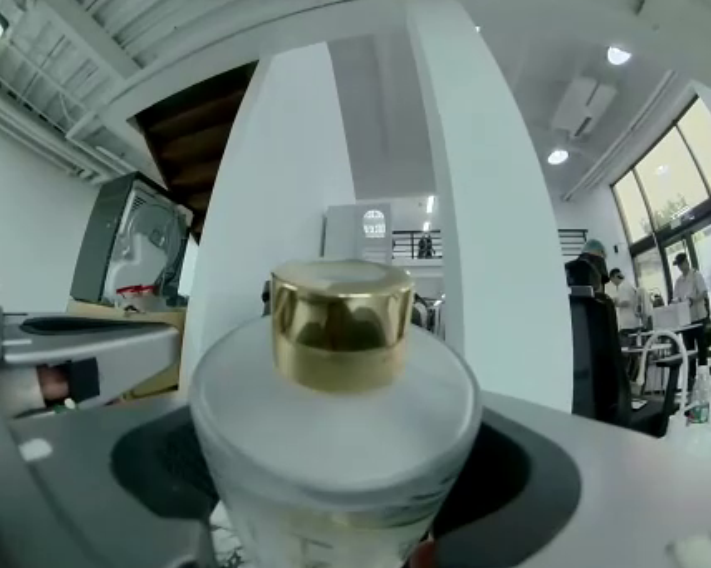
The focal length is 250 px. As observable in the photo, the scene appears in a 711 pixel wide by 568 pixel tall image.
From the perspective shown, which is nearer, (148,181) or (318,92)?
(148,181)

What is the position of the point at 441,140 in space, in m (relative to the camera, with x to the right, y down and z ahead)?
(0.213, -0.347, 0.547)

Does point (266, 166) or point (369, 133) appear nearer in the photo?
point (266, 166)

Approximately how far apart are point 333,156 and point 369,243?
1.084 m

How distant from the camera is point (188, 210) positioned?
1.620 m

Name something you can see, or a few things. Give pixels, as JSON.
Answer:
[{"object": "bottle", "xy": [336, 406]}]

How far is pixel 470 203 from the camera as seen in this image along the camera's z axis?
47.1 centimetres

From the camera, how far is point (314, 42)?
40.51 inches

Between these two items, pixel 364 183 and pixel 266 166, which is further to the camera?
pixel 364 183

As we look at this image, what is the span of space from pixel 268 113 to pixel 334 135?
147.1cm

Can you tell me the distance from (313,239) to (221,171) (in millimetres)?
948

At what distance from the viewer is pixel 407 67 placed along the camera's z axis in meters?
3.385

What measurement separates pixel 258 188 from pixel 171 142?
5.059 ft

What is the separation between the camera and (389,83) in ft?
12.133

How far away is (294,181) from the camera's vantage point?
4.838 ft

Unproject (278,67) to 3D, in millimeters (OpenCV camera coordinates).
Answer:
(-443, -1275, 1148)

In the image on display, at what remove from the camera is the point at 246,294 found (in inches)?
40.50

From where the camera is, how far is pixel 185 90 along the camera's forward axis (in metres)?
1.372
